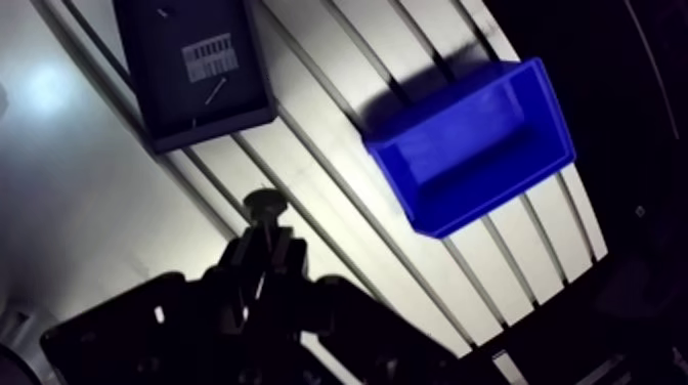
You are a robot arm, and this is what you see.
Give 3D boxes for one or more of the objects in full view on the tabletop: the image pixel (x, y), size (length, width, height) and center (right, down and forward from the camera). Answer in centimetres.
- blue plastic bin: [454, 157], [16.7, 10.9, 7.4], [11.5, -4.7, 34.6] cm

